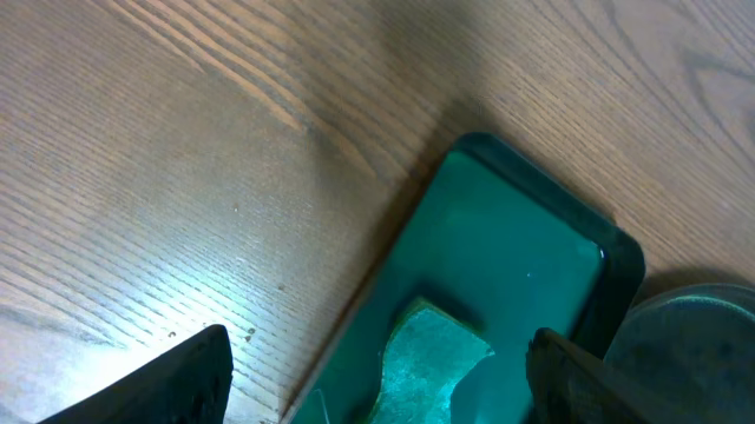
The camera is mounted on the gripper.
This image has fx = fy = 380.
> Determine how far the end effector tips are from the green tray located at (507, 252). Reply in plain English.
The Euclidean distance from the gripper fingertips to the green tray located at (507, 252) is 23.9cm.
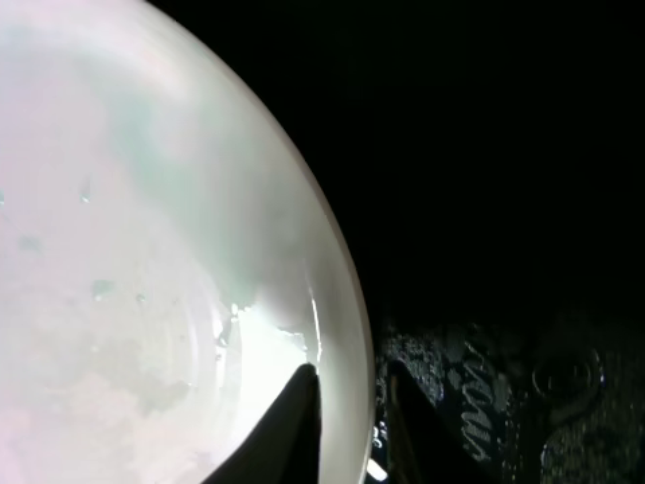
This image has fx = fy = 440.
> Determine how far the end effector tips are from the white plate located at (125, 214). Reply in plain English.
The Euclidean distance from the gripper fingertips to the white plate located at (125, 214) is 7.3cm.
